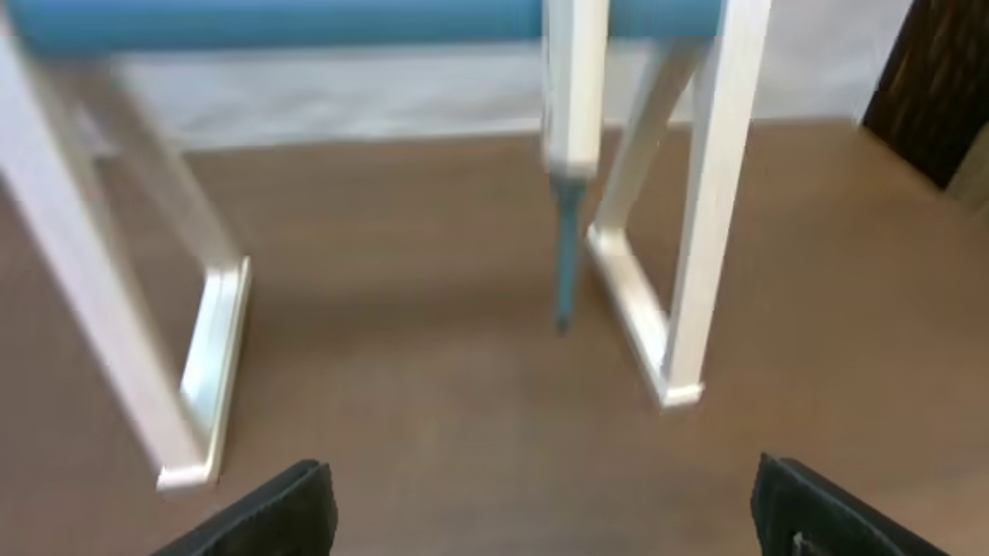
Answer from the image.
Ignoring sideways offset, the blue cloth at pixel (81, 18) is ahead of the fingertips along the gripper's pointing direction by 0.139 m.
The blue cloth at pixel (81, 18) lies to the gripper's left.
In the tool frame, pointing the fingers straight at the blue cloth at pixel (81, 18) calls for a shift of 0.163 m to the left and 0.066 m up.
